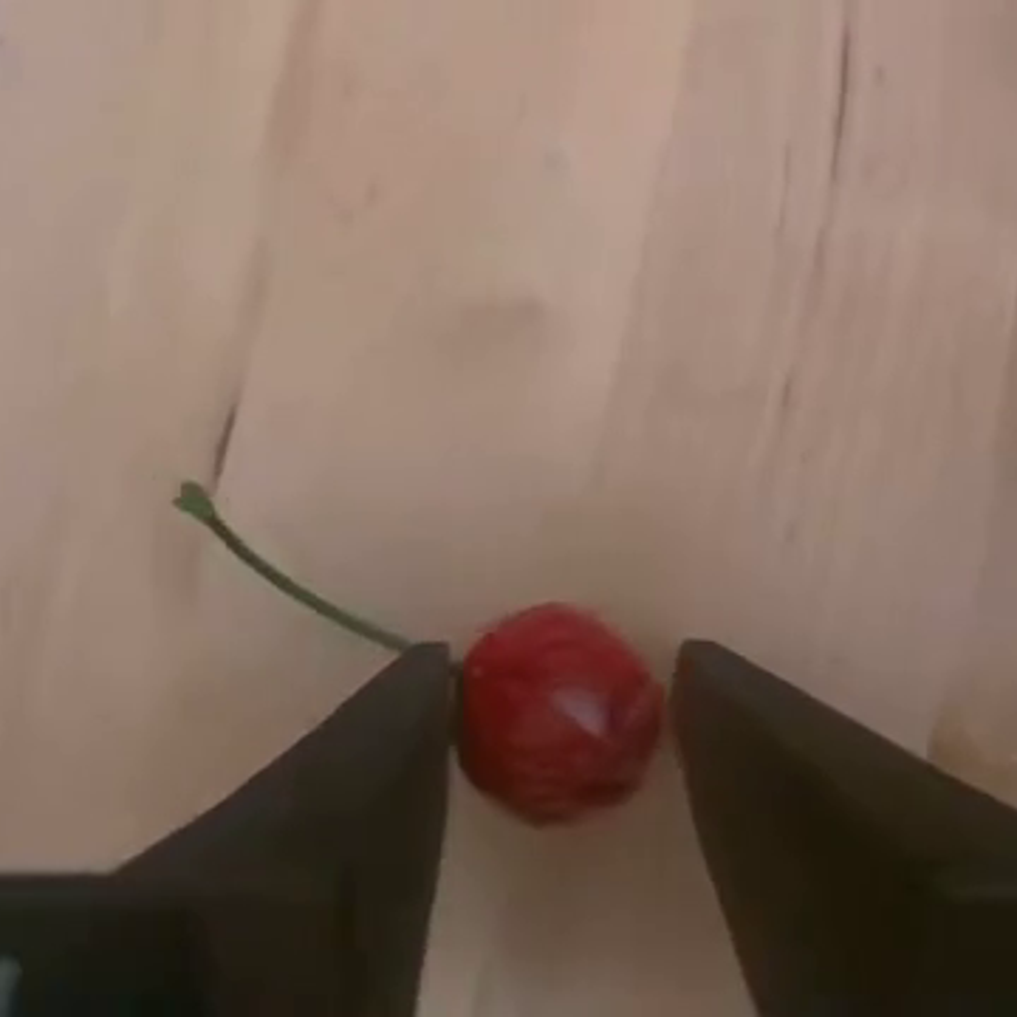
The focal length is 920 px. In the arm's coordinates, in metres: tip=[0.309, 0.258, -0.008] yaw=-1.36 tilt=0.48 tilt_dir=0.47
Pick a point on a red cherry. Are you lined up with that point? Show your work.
Red cherry: pixel (560, 716)
Spot straight below the gripper: (581, 670)
Offset right in the image: about -0.002 m
Offset up in the image: about -0.004 m
Image right, in the arm's axes = (cos(yaw), sin(yaw)) = (cos(-1.36), sin(-1.36)) = (0.209, -0.978)
Image up, in the arm's axes = (-sin(yaw), cos(yaw)) = (0.978, 0.209)
Move = offset right * image right + offset up * image up = -0.002 * (0.209, -0.978) + (-0.004) * (0.978, 0.209) = (-0.004, 0.001) m
New position = tip + move = (0.309, 0.258) + (-0.004, 0.001) = (0.305, 0.259) m
Distance to move = sqrt((-0.004)^2 + 0.001^2) = 0.004 m
Lined up (within 0.02 m)? 0.004 < 0.02, so yes
